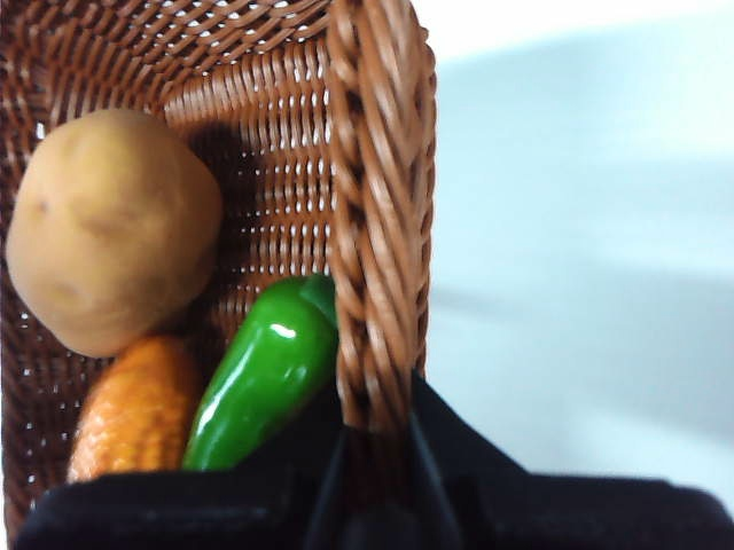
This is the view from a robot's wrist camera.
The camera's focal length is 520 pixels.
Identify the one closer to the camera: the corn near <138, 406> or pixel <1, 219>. The corn near <138, 406>, by the look of it.
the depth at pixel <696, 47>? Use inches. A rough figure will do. Its depth is about 10 in.
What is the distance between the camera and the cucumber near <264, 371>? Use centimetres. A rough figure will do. 13 cm, roughly.
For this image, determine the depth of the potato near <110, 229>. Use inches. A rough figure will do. Roughly 7 in.
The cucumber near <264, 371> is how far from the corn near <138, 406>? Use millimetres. Roughly 64 mm.
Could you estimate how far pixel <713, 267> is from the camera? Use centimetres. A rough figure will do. Roughly 23 cm.
